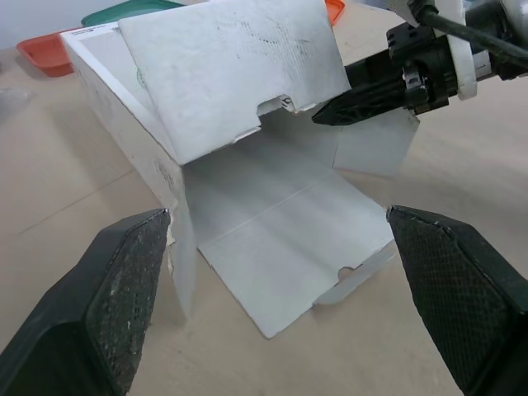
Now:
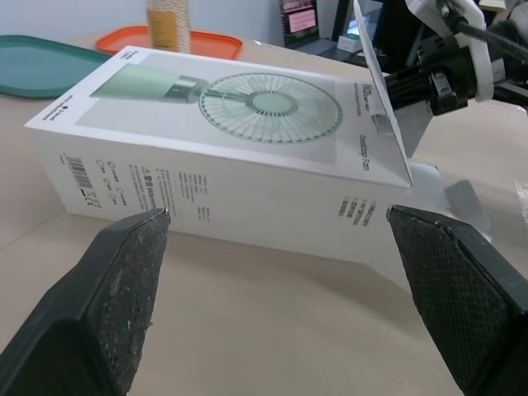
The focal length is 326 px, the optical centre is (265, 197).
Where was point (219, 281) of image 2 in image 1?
[308, 204]
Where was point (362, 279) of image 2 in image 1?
hidden
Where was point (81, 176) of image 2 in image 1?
hidden
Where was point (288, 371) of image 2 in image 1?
[356, 274]
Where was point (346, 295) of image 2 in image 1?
hidden
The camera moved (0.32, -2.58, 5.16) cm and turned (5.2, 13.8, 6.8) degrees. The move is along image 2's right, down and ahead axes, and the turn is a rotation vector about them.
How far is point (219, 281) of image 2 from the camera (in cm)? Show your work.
Match in image 1: (308, 204)
Lens distortion: small
Corrected for the turn = (308, 204) rotated by (-5.2, -13.8, -6.8) degrees = (232, 233)
Parallax in y = 233 - 281 = -48 px
Pixels from centre = 233 - 197 = 36 px
Depth = (focal length × move down - pixels from centre × move ahead) / parallax = (326 × (-2.58) - 36 × 5.16) / (-48) = (-841.08 - 185.76) / (-48) = -1026.84 / (-48) = 21.4 cm
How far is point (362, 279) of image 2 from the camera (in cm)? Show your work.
Match in image 1: hidden, so can't triangulate
Estimated depth ≈ 23.0 cm
